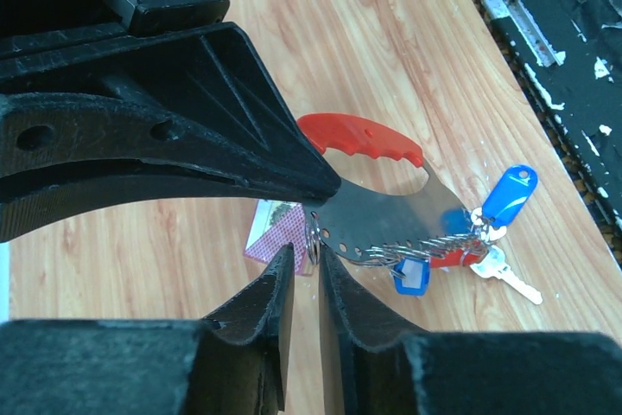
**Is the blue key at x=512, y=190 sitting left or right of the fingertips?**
Right.

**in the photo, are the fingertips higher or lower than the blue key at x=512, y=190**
Lower.

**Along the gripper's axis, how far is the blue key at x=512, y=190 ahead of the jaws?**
9.0 cm.

